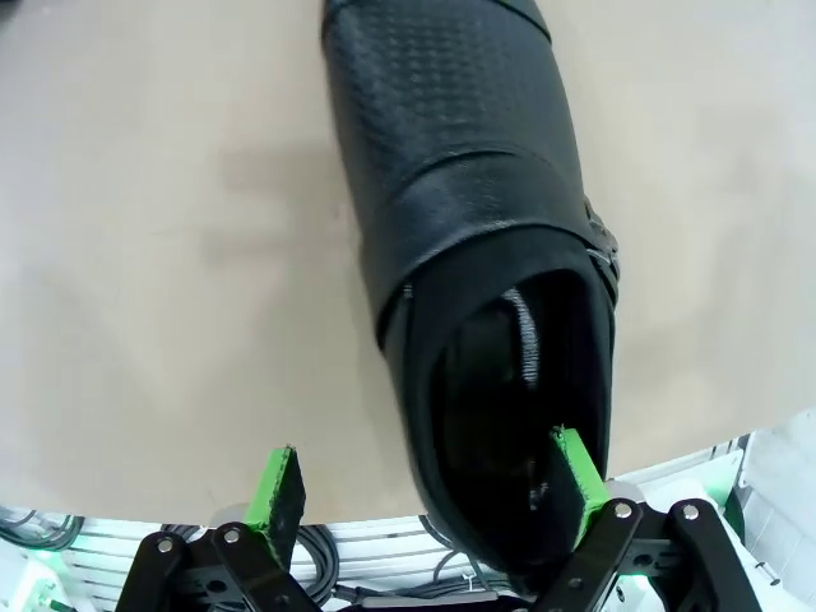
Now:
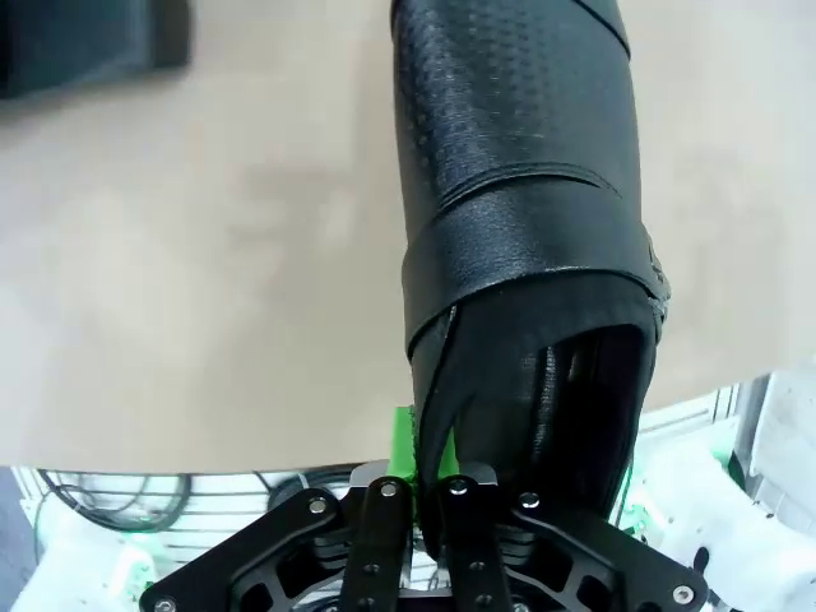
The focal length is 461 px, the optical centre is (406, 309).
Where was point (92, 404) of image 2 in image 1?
out of view
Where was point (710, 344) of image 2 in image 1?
[732, 380]
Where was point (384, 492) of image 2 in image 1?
on the gripper
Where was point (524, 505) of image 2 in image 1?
on the gripper
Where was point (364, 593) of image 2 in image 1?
on the gripper
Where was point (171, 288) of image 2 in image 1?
out of view
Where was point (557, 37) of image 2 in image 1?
moved
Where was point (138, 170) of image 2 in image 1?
out of view
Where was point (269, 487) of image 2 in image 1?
hidden
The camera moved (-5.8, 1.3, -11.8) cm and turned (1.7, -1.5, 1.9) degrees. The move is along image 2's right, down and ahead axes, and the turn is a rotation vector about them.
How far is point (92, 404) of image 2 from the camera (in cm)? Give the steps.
Match in image 1: out of view, so can't triangulate
Depth by eye ≈ 30.0 cm
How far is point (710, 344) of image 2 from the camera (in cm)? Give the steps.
Match in image 1: (732, 380)
Lens distortion: too large to triangulate
Depth by eye ≈ 34.6 cm
